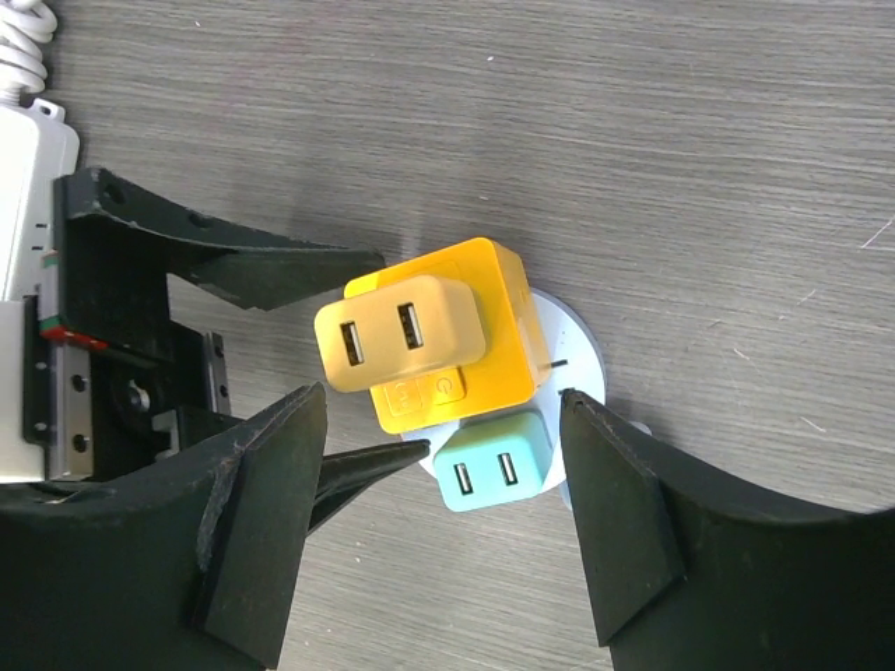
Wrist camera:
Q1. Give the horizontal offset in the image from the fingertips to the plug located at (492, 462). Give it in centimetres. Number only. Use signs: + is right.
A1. 1.9

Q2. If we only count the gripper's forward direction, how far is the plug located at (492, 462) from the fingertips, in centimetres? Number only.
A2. 1.4

